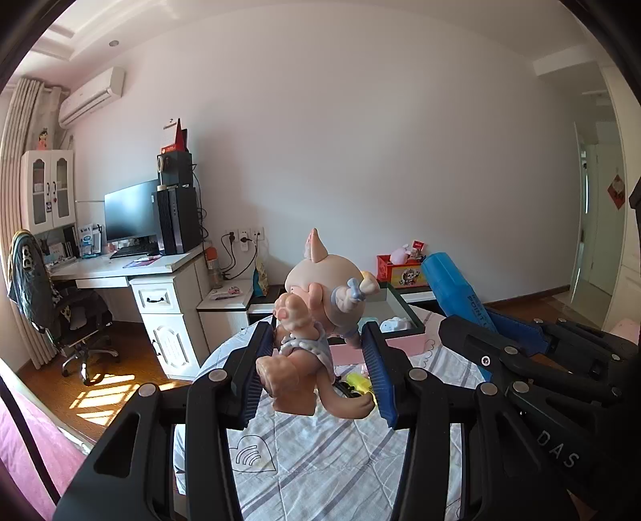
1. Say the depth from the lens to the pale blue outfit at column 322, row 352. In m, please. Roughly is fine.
The depth of the pale blue outfit at column 322, row 352 is 0.1 m.
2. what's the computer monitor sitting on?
the white desk
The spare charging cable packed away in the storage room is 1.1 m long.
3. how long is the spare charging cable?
The spare charging cable is 1.1 m long.
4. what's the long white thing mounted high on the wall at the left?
It's a wall-mounted air conditioner.
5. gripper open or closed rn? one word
Open
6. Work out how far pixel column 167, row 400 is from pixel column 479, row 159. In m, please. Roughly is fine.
The Euclidean distance from pixel column 167, row 400 to pixel column 479, row 159 measures 2.1 m.
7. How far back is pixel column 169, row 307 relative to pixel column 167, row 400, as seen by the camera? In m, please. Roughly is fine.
The distance from the camera to pixel column 169, row 307 exceeds that to pixel column 167, row 400 by 1.0 m.
